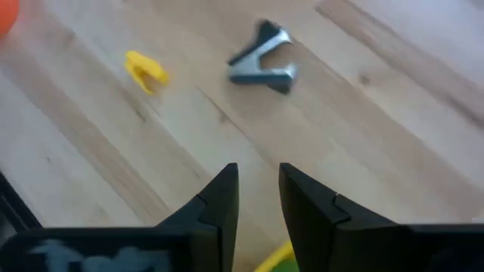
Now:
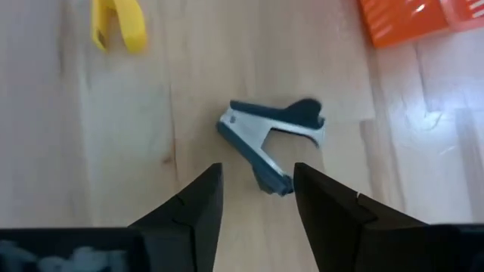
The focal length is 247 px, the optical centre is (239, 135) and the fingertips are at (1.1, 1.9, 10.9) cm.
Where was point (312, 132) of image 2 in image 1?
[280, 38]
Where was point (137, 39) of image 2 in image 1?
[162, 76]
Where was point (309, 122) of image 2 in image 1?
[271, 33]
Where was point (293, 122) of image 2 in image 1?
[265, 40]
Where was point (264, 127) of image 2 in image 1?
[254, 58]
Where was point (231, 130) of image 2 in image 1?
[239, 76]
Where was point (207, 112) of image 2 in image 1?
[222, 78]
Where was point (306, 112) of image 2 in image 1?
[267, 30]
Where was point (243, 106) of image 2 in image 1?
[235, 58]
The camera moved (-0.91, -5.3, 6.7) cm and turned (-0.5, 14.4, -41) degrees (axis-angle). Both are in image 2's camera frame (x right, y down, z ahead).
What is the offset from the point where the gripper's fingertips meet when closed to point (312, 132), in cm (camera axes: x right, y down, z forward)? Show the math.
In image 1: (280, 38)
Lens distortion: small
Corrected for the turn = (280, 38) rotated by (0.5, -14.4, 41) degrees = (275, 68)
Parallax in y = 68 − 132 = -64 px
Pixels from centre = 68 − 135 = -67 px
Depth = (focal length × move down − pixels from centre × move ahead) ÷ parallax = (247 × (-5.3) − (-67) × 6.7) ÷ (-64) = (-1309.1 − (-448.9)) ÷ (-64) = -860.2 ÷ (-64) = 13.4 cm
Right of the camera = (x − centre x) × depth ÷ focal length = (312 − 239) × 13.4 ÷ 247 = 4.0 cm
Down from the camera = (y − centre y) × depth ÷ focal length = (132 − 135) × 13.4 ÷ 247 = -0.2 cm
Offset = (right, down, depth) − fingertips = (4.0, -0.2, 13.4) − (1.1, 1.9, 10.9) = (2.9, -2.1, 2.5) cm
Between the fingers? no
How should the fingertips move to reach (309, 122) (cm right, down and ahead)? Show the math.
In image 1: (271, 33)
Lens distortion: small
Corrected for the turn = (271, 33) rotated by (0.5, -14.4, 41) degrees = (272, 58)
Parallax in y = 58 − 122 = -64 px
Pixels from centre = 58 − 135 = -77 px
Depth = (focal length × move down − pixels from centre × move ahead) ÷ parallax = (247 × (-5.3) − (-77) × 6.7) ÷ (-64) = (-1309.1 − (-515.9)) ÷ (-64) = -793.2 ÷ (-64) = 12.4 cm
Right of the camera = (x − centre x) × depth ÷ focal length = (309 − 239) × 12.4 ÷ 247 = 3.5 cm
Down from the camera = (y − centre y) × depth ÷ focal length = (122 − 135) × 12.4 ÷ 247 = -0.7 cm
Offset = (right, down, depth) − fingertips = (3.5, -0.7, 12.4) − (1.1, 1.9, 10.9) = (2.4, -2.6, 1.5) cm
Between the fingers? no
